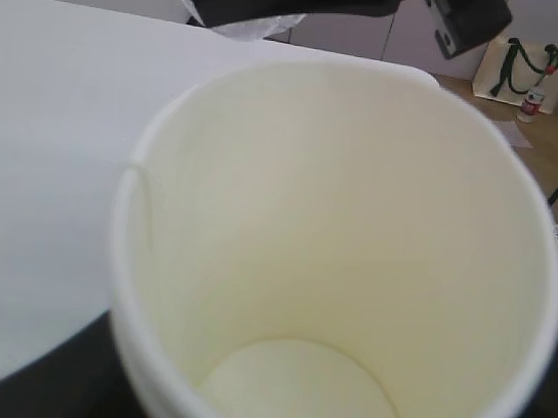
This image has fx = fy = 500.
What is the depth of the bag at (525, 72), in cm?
207.0
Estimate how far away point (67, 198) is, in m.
0.29
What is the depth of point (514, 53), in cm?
210.3
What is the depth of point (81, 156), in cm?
31.8
